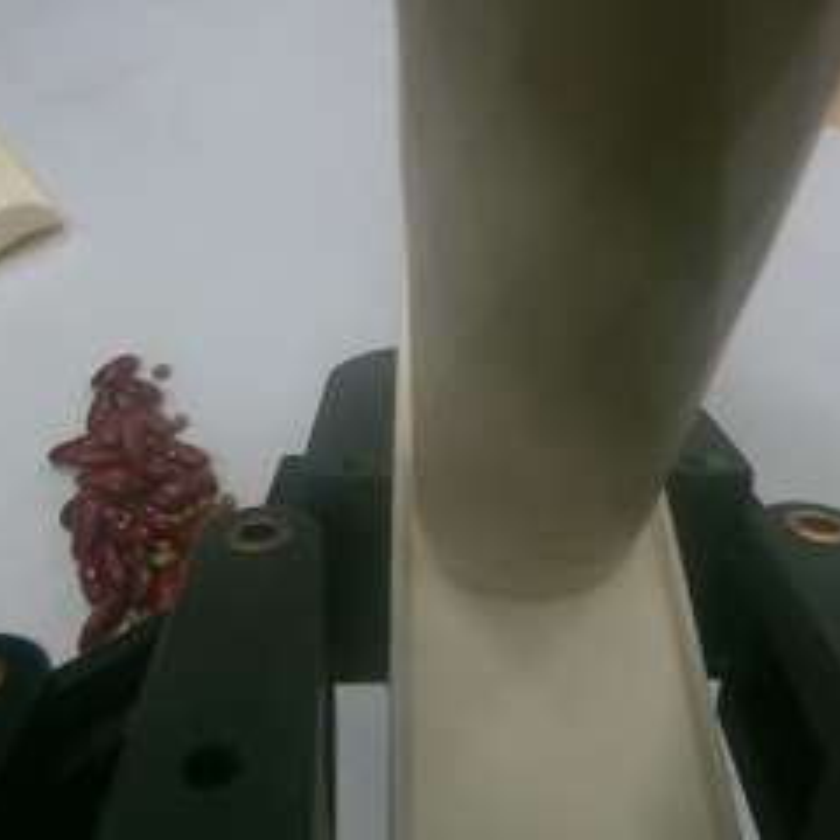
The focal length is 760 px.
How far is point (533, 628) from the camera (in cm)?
7.5
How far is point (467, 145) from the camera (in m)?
0.049
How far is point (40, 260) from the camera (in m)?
0.269
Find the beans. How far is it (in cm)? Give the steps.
Location: (127, 509)
Edge pixels: (65, 509), (217, 487)
Size in pixels = √((217 − 65)² + (509 − 487)²) = 154 px
True size ≈ 4.1 cm
Depth = focal length × true size ÷ size in pixels = 760 × 4.1 ÷ 154 = 20.2 cm
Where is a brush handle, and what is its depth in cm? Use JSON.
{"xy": [610, 264], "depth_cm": 5.1}
